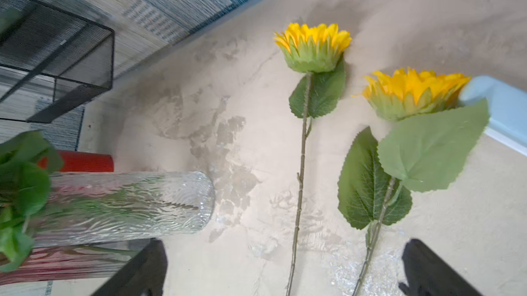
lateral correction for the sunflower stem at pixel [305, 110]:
right
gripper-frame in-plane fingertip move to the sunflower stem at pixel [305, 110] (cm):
right: 2.1, then down: 4.2
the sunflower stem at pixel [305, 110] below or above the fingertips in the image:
above
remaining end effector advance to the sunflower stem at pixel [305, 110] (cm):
20.5
